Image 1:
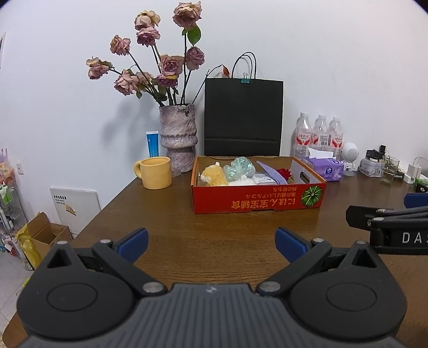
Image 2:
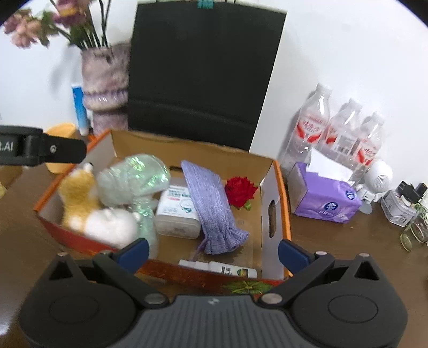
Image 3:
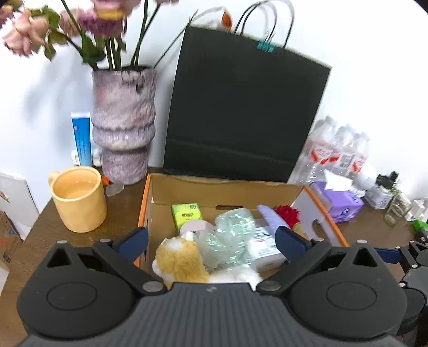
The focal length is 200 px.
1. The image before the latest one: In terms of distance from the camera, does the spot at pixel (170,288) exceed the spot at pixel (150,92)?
nope
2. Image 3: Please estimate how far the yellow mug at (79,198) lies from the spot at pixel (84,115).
19.1 cm
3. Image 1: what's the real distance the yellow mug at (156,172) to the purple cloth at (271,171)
32.5 cm
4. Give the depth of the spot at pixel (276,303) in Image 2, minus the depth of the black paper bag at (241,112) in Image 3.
-26.0 cm
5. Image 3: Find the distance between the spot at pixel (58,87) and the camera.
35.9 cm
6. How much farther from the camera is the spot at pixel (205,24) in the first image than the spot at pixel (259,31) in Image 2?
38.6 cm
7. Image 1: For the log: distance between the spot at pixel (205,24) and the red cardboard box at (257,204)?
67.3 cm
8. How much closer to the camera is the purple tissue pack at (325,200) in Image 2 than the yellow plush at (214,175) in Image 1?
14.4 cm
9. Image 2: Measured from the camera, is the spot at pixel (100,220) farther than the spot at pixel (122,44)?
nope
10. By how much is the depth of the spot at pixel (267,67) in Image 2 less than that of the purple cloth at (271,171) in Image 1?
29.9 cm
